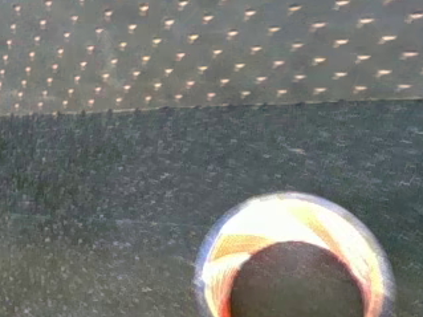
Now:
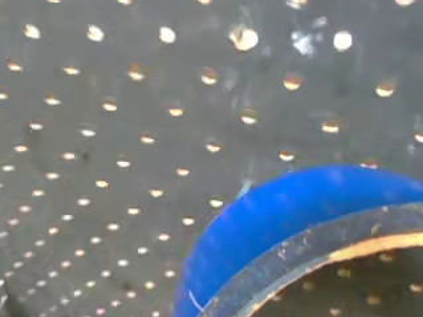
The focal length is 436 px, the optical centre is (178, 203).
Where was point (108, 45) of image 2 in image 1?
out of view
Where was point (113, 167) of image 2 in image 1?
out of view
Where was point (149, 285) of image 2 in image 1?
out of view
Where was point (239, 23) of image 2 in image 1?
out of view
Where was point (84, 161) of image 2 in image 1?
out of view
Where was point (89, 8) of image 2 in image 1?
out of view
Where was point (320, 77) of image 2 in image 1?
out of view
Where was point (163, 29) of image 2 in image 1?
out of view
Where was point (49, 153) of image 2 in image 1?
out of view
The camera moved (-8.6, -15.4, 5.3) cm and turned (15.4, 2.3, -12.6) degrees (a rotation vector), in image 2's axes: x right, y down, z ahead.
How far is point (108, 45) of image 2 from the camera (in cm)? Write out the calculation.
In image 1: out of view, so can't triangulate
Estimated depth ≈ 15.3 cm
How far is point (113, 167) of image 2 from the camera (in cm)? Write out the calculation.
In image 1: out of view, so can't triangulate
Estimated depth ≈ 18.7 cm
